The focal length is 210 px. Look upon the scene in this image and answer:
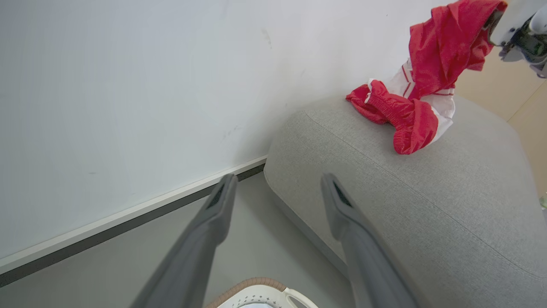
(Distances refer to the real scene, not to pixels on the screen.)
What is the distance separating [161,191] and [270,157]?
283 mm

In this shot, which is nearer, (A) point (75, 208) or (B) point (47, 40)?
(B) point (47, 40)

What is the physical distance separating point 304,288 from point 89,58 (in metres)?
0.593

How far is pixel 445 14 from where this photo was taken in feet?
1.091

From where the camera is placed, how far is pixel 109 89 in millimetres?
308

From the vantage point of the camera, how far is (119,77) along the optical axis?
0.307m

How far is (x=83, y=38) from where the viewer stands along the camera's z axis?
0.834 feet

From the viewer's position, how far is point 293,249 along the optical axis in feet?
1.852

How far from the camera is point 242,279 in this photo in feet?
1.559

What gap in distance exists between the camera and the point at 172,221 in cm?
54.0

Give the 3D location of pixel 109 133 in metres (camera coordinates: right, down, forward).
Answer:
(-0.280, -0.050, 0.346)

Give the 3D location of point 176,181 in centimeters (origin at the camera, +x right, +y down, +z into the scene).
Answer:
(-24.4, 4.7, 52.0)

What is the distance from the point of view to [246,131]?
1.928ft

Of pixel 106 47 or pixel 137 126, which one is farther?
pixel 137 126

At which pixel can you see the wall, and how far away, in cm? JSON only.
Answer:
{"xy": [128, 85], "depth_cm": 32.4}

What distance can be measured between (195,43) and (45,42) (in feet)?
0.644

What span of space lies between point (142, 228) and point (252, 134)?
14.74 inches

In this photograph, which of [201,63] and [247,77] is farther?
[247,77]
